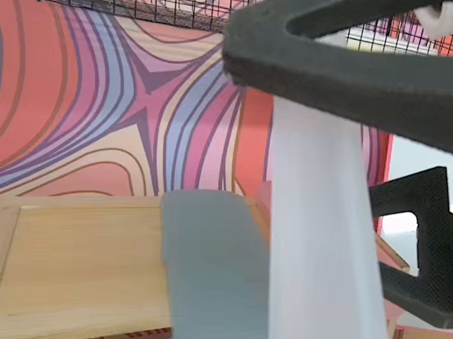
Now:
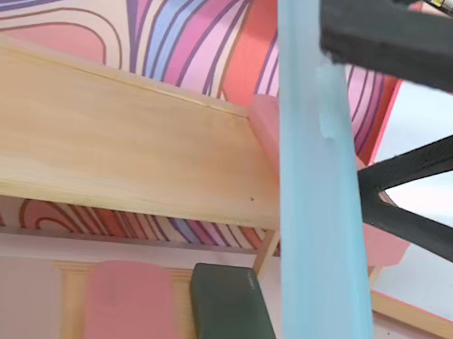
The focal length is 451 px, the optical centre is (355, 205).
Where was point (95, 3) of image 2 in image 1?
[114, 140]
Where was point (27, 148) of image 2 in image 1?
[77, 295]
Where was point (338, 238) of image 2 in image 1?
moved
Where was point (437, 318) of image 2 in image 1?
out of view
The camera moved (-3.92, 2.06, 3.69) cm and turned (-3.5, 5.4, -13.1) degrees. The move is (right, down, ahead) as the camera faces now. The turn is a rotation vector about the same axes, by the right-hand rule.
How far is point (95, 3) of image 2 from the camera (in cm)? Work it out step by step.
In image 1: (114, 140)
Lens distortion: small, but non-square pixels can throw off triangulation
Depth by eye ~ 43.9 cm
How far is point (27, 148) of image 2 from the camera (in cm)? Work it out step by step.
In image 1: (77, 295)
Lens distortion: small, but non-square pixels can throw off triangulation
Depth by eye ~ 23.6 cm
